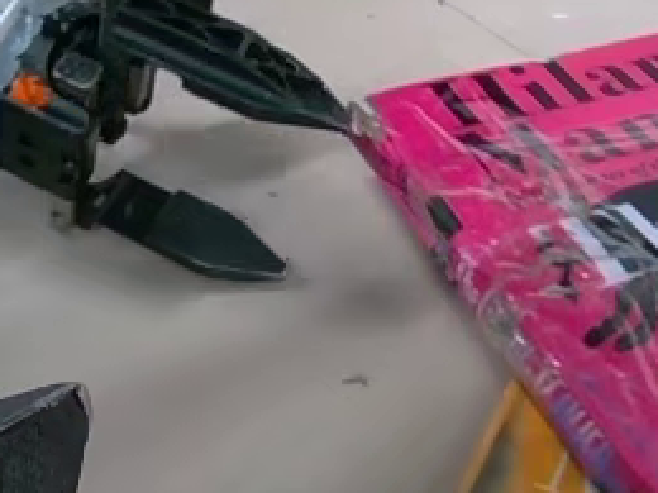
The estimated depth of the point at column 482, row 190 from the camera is thirty-three centimetres.
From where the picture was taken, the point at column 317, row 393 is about thirty-one centimetres away.
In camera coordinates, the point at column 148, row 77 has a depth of thirty-four centimetres.
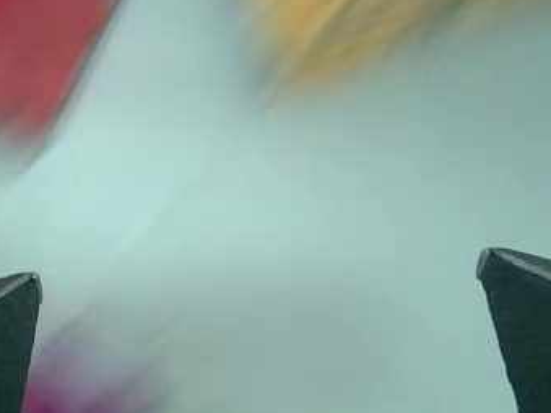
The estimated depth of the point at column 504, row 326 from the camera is ten centimetres.
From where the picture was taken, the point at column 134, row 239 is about forty centimetres away.
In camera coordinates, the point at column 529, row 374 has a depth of nine centimetres.
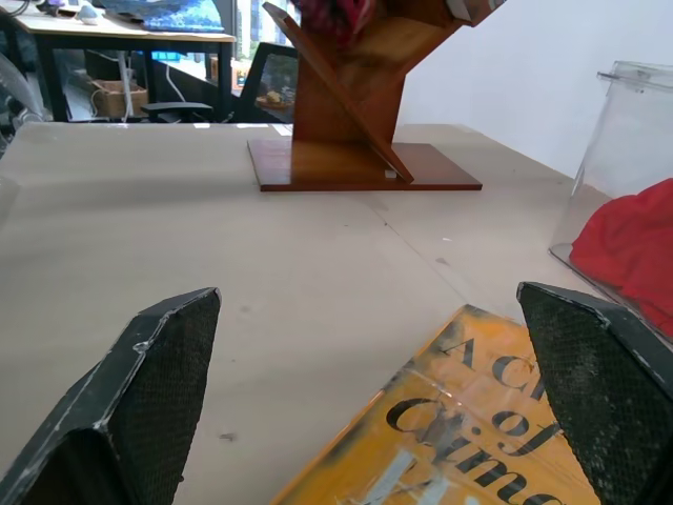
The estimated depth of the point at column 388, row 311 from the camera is thirty-one centimetres.
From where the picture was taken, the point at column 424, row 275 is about thirty-six centimetres away.
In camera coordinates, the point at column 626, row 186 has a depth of thirty-four centimetres.
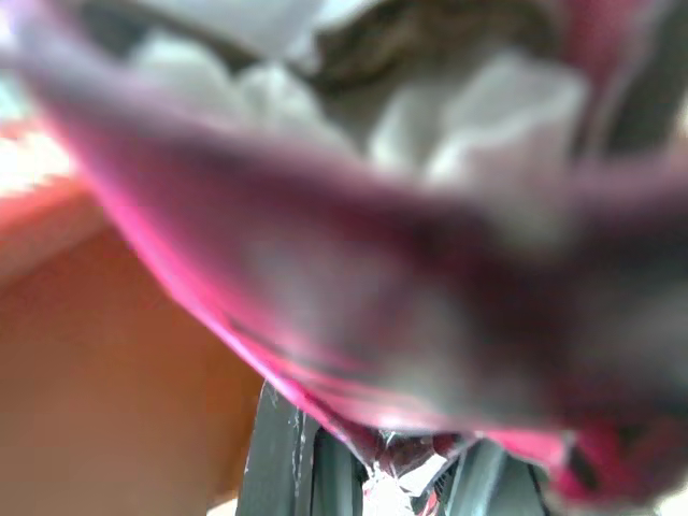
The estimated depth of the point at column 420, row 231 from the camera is thirteen centimetres.
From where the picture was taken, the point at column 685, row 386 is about ten centimetres away.
